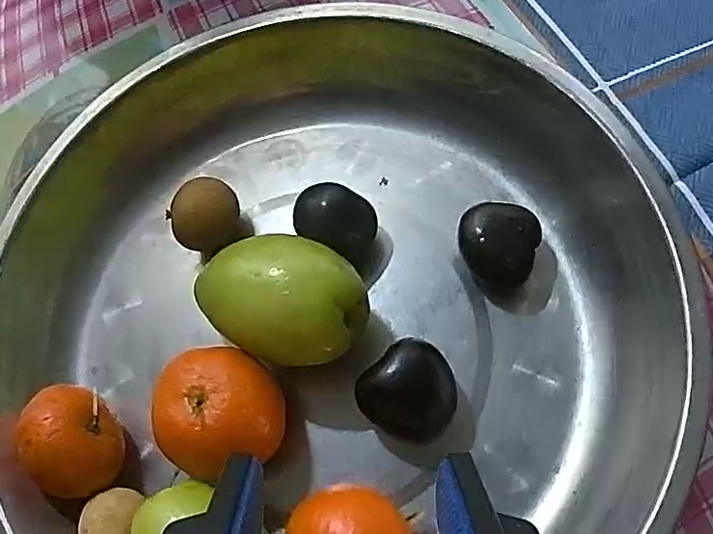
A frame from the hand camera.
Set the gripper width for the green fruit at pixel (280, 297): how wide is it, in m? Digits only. 0.046
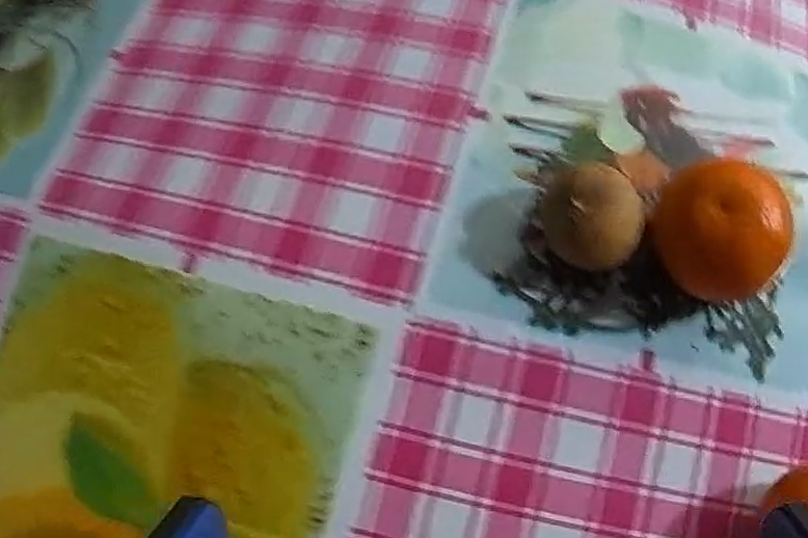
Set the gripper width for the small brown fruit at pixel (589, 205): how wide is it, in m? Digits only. 0.025
